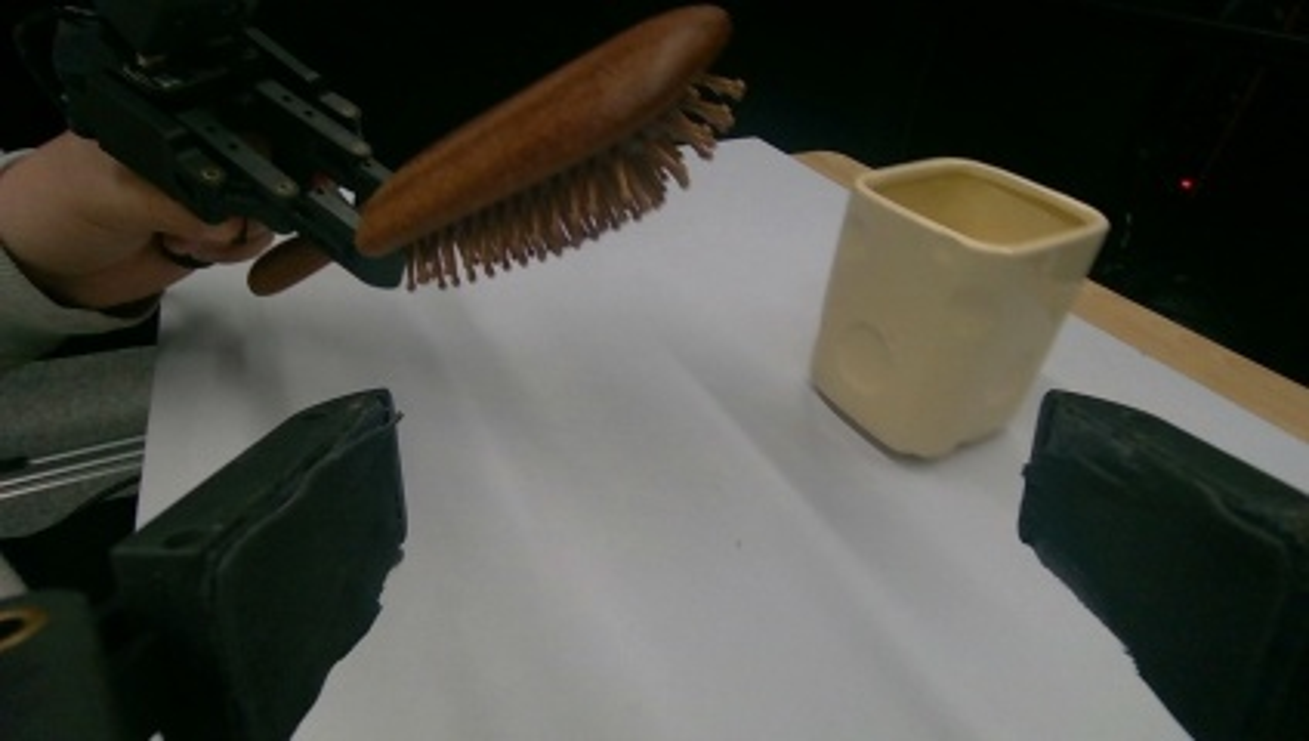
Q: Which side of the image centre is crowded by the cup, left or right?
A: right
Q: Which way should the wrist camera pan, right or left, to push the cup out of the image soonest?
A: left
